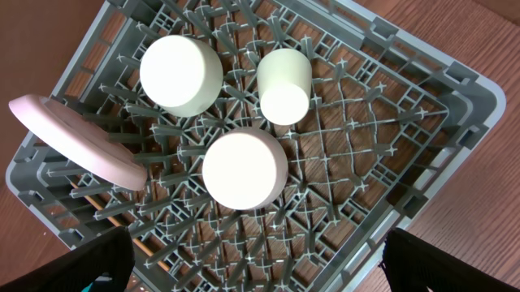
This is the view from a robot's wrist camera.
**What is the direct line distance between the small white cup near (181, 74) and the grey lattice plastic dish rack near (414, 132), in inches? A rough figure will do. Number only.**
13

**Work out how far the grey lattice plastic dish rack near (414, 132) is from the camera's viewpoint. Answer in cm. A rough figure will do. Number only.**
37

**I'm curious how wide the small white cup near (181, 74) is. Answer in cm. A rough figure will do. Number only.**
11

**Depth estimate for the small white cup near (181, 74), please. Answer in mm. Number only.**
355

